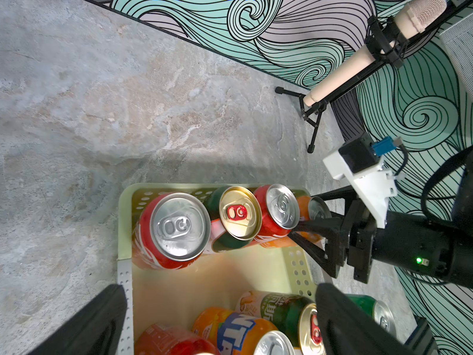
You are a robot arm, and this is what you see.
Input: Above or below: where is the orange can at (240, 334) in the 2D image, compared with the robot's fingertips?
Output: below
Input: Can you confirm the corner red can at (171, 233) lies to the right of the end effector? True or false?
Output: false
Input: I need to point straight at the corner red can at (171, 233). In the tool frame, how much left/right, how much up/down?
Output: 4.0 cm left, 2.3 cm down
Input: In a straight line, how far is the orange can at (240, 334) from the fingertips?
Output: about 11.7 cm
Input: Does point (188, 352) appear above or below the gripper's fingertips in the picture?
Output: below
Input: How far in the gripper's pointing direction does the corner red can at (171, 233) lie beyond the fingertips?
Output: about 6.6 cm
